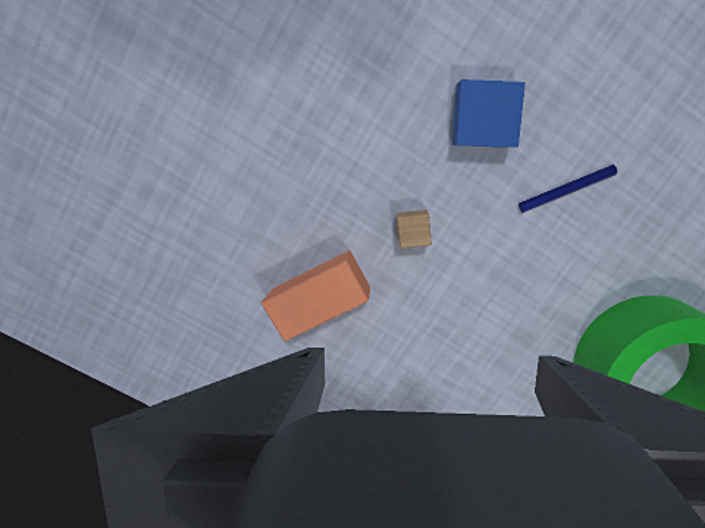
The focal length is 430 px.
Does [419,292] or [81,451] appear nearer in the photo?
[419,292]

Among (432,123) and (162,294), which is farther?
(162,294)

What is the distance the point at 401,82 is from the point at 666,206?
0.212 m

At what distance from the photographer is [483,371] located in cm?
34.1

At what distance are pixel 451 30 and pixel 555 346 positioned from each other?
24.7cm

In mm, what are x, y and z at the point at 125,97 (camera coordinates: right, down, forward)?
(-152, -113, 310)

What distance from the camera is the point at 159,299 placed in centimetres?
34.7

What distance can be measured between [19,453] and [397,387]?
1.364ft

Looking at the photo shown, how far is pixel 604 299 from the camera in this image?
12.50 inches

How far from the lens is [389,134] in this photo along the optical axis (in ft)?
0.986

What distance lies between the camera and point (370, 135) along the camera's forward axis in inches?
11.89

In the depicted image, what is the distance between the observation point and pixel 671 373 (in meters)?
0.328

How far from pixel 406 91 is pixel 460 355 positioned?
0.667 ft

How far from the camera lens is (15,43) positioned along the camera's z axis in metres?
0.308

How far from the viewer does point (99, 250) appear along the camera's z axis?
34.0 centimetres

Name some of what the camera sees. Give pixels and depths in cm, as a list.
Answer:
- block [488, 113]: 27.0 cm

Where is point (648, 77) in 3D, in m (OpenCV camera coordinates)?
(0.202, -0.128, 0.276)

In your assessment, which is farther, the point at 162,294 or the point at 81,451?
the point at 81,451
